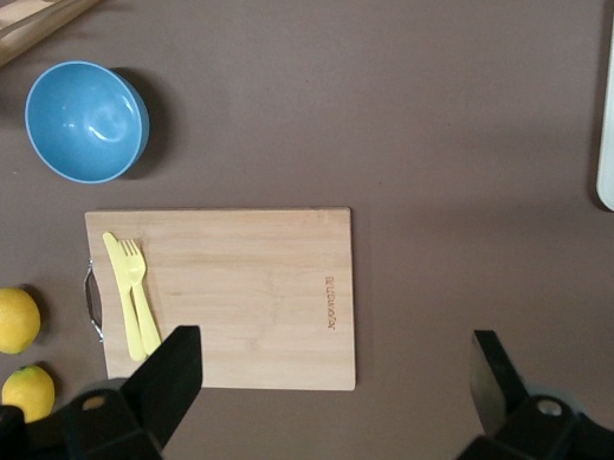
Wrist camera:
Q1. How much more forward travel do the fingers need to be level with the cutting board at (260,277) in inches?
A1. 15.7

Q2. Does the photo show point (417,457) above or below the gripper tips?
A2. below

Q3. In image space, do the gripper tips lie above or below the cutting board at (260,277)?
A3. below

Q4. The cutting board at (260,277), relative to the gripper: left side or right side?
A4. left

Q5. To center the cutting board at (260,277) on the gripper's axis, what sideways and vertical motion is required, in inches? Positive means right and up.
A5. -4.7, -3.6

